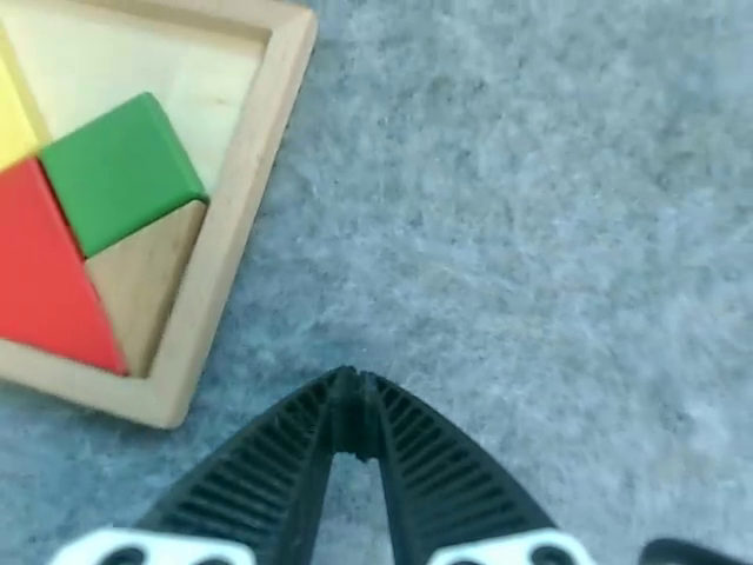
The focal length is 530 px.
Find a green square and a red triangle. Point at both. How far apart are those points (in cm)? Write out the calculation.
Green square: at (121, 171), depth ≈ 14.2 cm
Red triangle: at (51, 308), depth ≈ 13.8 cm
Gap in the image plane ≈ 4.0 cm
Depth gap = 14.2 − 13.8 = 0.4 cm
Distance = √(gap in the image plane² + depth gap²) = √(4.0² + 0.4²) = 4.0 cm
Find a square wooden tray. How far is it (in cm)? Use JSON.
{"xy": [267, 35], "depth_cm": 15.2}
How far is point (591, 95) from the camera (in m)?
0.148
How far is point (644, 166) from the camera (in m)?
0.144
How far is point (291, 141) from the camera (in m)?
0.152
